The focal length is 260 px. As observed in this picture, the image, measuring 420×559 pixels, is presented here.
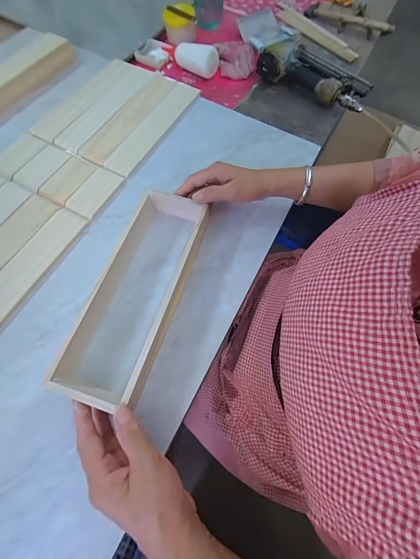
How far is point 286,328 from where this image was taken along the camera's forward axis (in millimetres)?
236

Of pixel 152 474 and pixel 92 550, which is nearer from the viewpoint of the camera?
pixel 152 474

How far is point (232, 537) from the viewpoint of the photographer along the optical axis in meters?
0.888

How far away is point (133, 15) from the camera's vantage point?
625 mm

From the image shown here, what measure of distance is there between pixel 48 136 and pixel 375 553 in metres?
0.665

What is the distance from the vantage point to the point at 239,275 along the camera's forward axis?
416 mm

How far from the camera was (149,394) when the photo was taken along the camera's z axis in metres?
0.377

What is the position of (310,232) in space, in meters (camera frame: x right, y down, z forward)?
(0.409, -0.205, 1.024)

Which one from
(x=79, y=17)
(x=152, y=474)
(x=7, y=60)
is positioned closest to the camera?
(x=152, y=474)

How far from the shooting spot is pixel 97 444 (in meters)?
0.306

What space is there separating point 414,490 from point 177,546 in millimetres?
213

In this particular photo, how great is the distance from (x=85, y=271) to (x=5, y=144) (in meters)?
0.317

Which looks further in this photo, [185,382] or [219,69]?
[219,69]

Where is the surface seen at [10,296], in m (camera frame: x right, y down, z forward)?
(-0.291, 0.015, 0.419)

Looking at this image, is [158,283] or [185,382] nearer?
[185,382]

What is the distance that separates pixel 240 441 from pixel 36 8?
1.122m

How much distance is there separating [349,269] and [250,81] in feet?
1.961

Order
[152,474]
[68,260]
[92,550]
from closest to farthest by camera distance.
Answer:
[152,474]
[92,550]
[68,260]

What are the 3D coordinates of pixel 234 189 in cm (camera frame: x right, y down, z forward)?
(3.7, -13.4, 36.2)

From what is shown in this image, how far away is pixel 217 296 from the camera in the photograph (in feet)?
1.335

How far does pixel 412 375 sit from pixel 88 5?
103.4 cm

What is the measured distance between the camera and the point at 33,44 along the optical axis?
536mm

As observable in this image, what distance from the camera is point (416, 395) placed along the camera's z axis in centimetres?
13.7
